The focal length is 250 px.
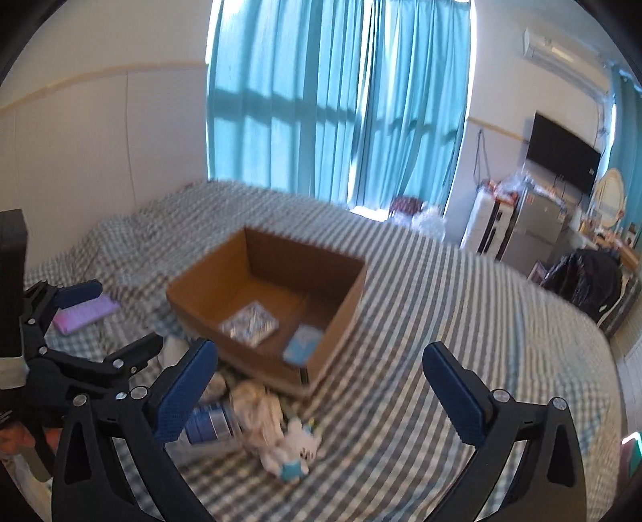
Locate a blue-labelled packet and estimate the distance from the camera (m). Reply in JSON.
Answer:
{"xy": [211, 421], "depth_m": 0.202}

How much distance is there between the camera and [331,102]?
1465 millimetres

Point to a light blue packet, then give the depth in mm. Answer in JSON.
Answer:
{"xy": [303, 343], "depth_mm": 335}

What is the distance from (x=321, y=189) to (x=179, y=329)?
1.650m

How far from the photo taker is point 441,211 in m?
2.022

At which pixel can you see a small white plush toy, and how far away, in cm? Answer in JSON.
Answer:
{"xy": [292, 449], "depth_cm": 20.2}

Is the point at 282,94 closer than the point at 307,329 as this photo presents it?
No

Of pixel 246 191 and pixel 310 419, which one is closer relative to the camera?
pixel 310 419

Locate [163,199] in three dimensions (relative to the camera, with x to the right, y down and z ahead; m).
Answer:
(-0.531, -0.238, 0.694)

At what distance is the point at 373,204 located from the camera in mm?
2374

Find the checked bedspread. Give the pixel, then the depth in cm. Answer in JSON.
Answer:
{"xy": [461, 321], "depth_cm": 36.8}

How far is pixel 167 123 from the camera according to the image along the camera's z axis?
2.041 ft

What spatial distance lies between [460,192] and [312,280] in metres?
1.962

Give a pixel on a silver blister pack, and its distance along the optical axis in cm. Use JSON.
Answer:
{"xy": [251, 324], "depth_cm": 36.8}

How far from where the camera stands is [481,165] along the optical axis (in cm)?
158.6

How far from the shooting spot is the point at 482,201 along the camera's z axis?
1.406 m

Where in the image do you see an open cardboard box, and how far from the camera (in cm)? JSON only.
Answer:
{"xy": [341, 321], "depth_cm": 28.3}

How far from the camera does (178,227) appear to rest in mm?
596

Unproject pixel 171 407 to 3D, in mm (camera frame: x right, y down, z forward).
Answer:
(-49, 45, 61)

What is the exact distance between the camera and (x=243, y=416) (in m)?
0.217

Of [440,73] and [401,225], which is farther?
[440,73]

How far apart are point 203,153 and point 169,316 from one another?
73.1 centimetres

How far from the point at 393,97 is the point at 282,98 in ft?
4.045
